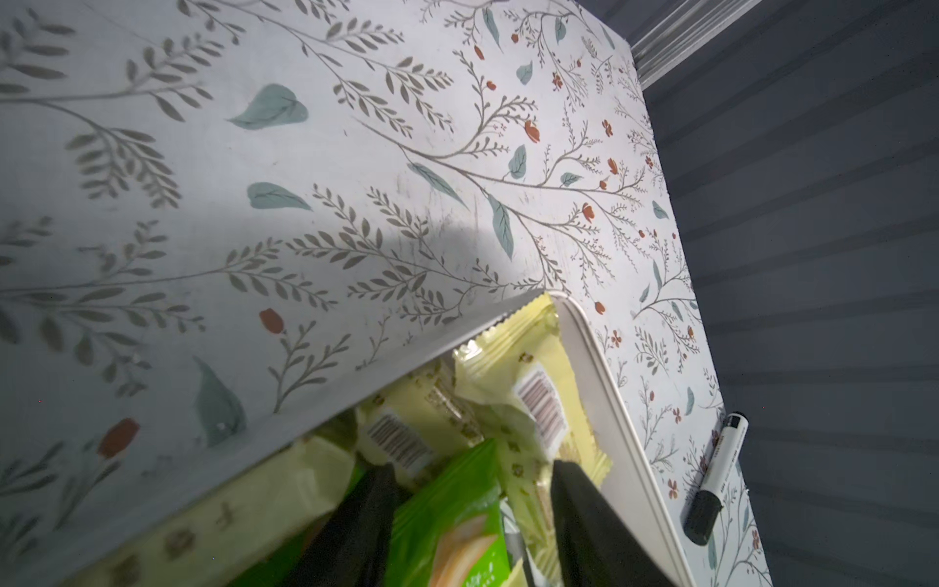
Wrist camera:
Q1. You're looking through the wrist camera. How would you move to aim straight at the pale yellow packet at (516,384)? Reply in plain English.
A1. Translate 0.6 inches to the right and 0.6 inches up.

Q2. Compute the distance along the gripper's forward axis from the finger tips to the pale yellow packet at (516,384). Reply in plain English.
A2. Roughly 0.7 inches.

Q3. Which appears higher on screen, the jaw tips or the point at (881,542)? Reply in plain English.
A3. In the 2D image, the jaw tips appear higher than the point at (881,542).

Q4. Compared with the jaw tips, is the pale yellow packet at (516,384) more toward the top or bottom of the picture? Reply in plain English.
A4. The pale yellow packet at (516,384) is closer to the top edge than the jaw tips.

